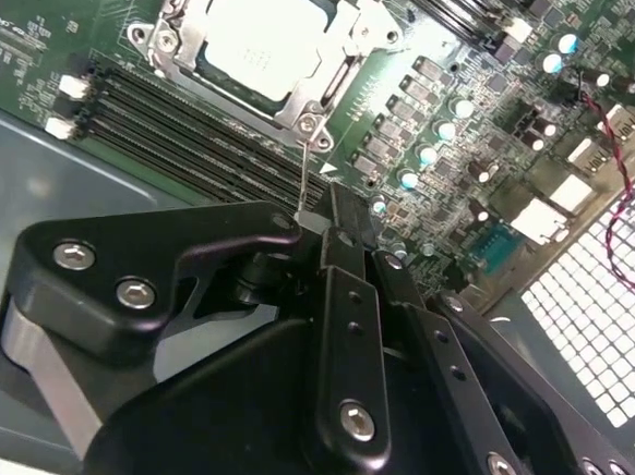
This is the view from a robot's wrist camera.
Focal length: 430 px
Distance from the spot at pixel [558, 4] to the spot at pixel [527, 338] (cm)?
It's about 14.9 centimeters.

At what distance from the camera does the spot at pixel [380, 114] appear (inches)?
Somewhere near 8.1 inches.

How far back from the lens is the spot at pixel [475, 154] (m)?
Roughly 0.218 meters.

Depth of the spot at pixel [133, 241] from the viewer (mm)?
I'd say 80 millimeters.

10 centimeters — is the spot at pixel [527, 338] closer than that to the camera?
No

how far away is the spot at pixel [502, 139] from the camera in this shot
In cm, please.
I'd estimate 21.4 centimeters.

